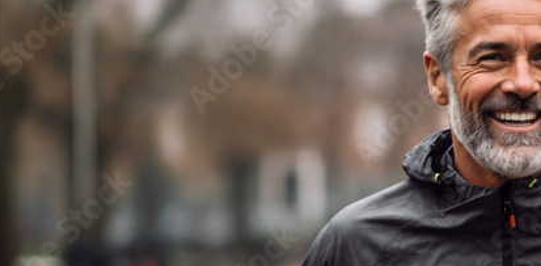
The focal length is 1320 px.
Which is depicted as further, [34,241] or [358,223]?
[34,241]

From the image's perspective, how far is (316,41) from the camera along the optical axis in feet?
131

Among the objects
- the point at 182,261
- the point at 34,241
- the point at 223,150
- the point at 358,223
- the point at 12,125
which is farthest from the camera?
the point at 34,241

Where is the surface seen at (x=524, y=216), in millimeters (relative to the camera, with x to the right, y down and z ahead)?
(415, 137, 2141)

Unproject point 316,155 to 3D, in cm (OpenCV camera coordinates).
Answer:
(168, 82, 4842)

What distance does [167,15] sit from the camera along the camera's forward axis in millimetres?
26967

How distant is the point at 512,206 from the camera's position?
7.03ft

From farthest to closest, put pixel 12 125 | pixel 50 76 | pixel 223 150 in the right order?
pixel 223 150 > pixel 50 76 > pixel 12 125

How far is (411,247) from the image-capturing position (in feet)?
7.16

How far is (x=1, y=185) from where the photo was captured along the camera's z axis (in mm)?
23252

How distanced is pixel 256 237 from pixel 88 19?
20686mm

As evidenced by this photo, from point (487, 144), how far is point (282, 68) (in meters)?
36.6

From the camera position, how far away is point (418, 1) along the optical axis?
7.60 ft

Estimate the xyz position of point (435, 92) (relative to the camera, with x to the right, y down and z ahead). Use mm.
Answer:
(293, -72, 2340)

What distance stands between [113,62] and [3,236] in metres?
6.53

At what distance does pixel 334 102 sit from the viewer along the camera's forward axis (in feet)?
146

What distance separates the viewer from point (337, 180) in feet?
167

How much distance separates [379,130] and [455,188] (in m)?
41.8

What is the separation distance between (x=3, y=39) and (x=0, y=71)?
108cm

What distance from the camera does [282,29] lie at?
35.5 meters

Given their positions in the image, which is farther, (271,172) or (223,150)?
(271,172)

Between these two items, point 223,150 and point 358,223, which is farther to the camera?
point 223,150

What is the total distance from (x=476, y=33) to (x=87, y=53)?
2567 centimetres
